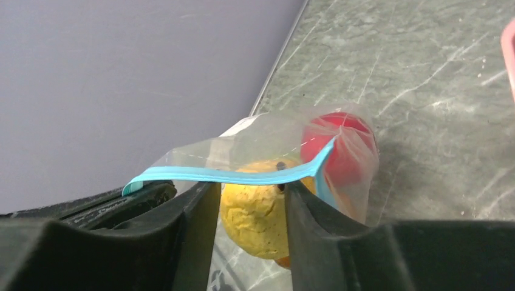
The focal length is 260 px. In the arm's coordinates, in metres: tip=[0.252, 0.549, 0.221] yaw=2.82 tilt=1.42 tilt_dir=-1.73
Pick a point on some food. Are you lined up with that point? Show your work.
Food: pixel (252, 209)
Spot straight below the gripper: (399, 223)
Gap right in the image ≈ -0.004 m
Gap up in the image ≈ -0.017 m (measured parallel to the ground, though from here the point appears above the landing spot)
Image right, in the arm's axes = (cos(yaw), sin(yaw)) = (cos(2.82), sin(2.82)) = (-0.949, 0.316)
Image up, in the arm's axes = (-sin(yaw), cos(yaw)) = (-0.316, -0.949)
Move = gap right × image right + gap up × image up = -0.004 × (-0.949, 0.316) + (-0.017) × (-0.316, -0.949) = (0.009, 0.015) m
New position = tip + move = (0.252, 0.549) + (0.009, 0.015) = (0.261, 0.564) m
Distance to move = √(0.009² + 0.015²) = 0.017 m
Lined up (within 0.02 m)? 0.017 < 0.02, so yes
